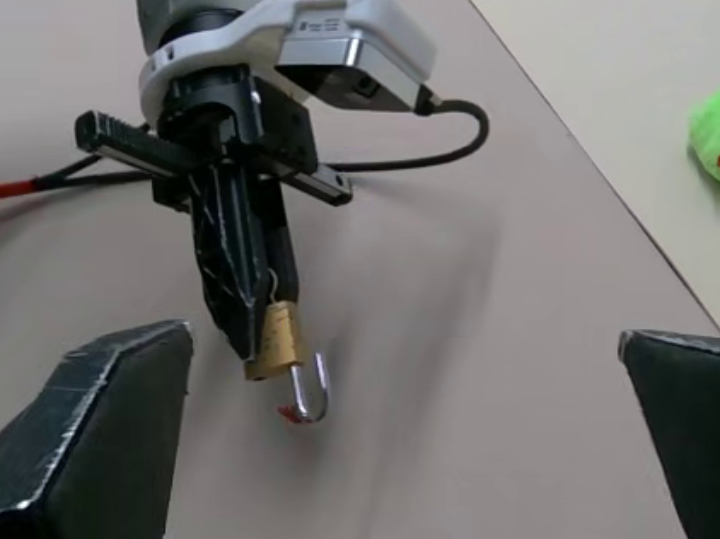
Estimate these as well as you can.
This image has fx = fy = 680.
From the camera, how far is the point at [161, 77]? ~25.8 cm
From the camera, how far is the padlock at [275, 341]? ~23.0 cm
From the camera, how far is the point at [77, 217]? ~36.3 cm
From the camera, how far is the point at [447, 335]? ~31.6 cm
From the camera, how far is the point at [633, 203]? ~37.5 cm
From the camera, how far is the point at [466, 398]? ~29.3 cm
